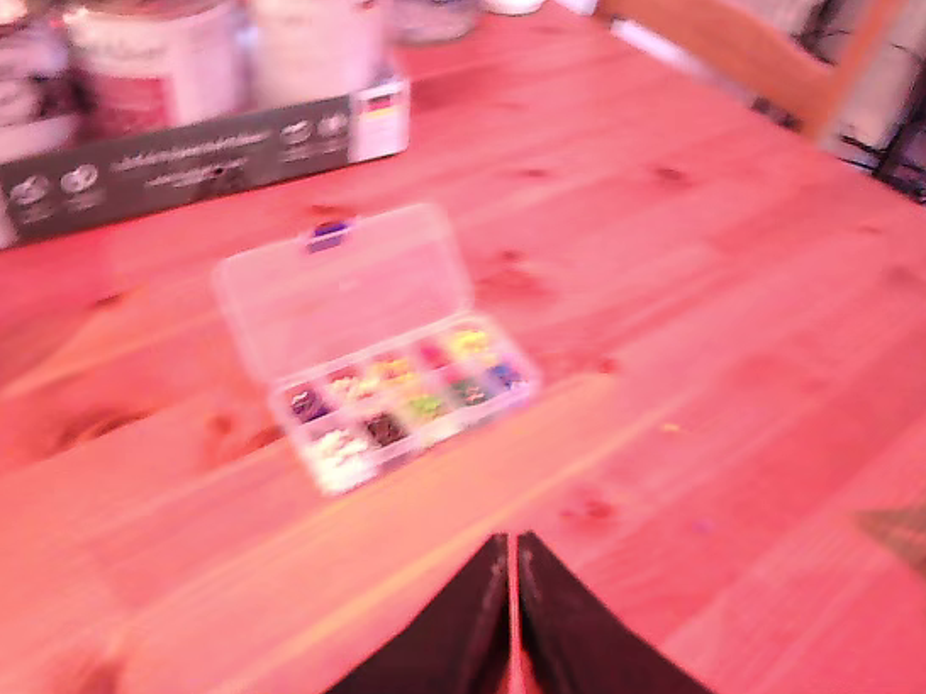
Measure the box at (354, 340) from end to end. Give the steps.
True size ≈ 12.9 cm
Endpoints: (267, 384), (469, 283)
Size in the image = sqrt((469 - 267)^2 + (384 - 283)^2) = 226 px
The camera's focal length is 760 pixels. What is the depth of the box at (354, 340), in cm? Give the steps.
Depth = focal length * true size / size in the image = 760 * 12.9 / 226 = 43.4 cm
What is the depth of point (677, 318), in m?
0.484
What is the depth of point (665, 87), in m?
0.716
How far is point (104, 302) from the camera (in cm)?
42.5
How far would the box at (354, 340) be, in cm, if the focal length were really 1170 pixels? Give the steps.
Depth = focal length * true size / size in the image = 1170 * 12.9 / 226 = 66.8 cm
